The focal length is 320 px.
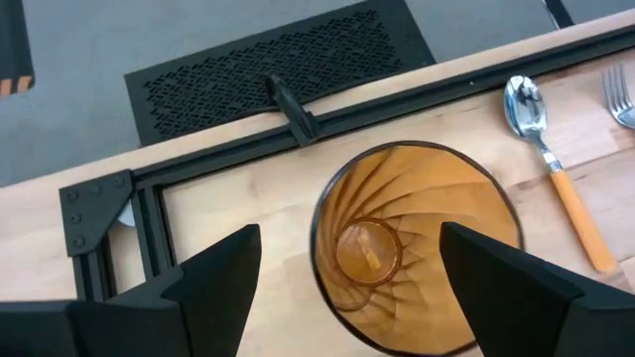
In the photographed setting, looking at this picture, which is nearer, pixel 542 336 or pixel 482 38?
pixel 542 336

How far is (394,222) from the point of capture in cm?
29.1

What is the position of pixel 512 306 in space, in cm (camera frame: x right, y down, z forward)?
(4.4, 2.8, 7.2)

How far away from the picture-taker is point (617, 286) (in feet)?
0.936

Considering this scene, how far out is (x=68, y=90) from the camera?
1.246 metres

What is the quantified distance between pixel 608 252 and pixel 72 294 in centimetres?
48.2

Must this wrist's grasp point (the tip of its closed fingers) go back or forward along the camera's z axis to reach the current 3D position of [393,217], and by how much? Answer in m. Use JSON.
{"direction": "forward", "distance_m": 0.181}

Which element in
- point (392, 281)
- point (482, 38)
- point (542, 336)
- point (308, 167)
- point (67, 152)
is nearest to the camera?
point (542, 336)

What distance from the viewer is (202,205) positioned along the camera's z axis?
12.00 inches

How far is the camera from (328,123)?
0.307 meters

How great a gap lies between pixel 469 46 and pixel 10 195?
1.410m

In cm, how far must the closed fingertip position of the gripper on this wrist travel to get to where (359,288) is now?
18.5

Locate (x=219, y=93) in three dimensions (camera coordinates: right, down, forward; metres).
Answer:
(-0.199, -0.174, 0.630)

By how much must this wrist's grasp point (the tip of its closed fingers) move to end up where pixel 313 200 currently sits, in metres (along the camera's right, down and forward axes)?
(-0.017, -0.001, 0.196)

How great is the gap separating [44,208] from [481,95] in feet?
1.453

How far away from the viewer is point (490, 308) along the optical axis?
8.0cm

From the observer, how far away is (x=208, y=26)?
1330 millimetres

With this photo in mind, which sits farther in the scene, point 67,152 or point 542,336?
point 67,152

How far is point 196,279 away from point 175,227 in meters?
0.258

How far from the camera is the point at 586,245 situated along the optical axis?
0.949ft

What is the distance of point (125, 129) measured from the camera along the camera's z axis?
1.197m

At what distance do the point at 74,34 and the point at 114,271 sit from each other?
151.0 cm

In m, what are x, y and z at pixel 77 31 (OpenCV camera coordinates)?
(-1.018, -0.632, 1.331)

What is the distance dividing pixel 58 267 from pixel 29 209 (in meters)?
0.064

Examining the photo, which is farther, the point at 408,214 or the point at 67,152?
the point at 67,152

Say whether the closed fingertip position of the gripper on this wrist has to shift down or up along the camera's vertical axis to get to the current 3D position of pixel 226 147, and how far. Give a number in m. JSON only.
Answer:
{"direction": "up", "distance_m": 0.051}

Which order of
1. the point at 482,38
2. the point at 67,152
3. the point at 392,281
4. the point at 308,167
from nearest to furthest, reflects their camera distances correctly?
1. the point at 392,281
2. the point at 308,167
3. the point at 67,152
4. the point at 482,38
